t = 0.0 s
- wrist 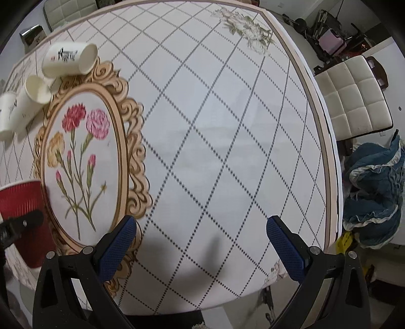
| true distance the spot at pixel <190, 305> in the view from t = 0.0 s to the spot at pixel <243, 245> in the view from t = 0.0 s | 128 millimetres |
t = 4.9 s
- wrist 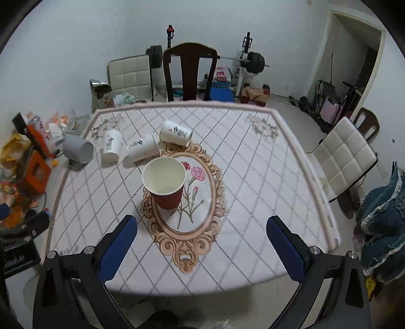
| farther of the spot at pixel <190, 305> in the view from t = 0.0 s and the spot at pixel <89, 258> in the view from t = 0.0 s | the spot at pixel <190, 305> in the view from t = 0.0 s |
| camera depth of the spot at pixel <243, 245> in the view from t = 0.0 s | 194 millimetres |
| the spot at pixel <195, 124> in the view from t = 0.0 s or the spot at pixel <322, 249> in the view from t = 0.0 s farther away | the spot at pixel <322, 249> in the view from t = 0.0 s |
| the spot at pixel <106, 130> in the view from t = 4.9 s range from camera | 523 millimetres |
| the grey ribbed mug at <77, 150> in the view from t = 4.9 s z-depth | 368 millimetres |
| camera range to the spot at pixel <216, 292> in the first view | 183 millimetres |
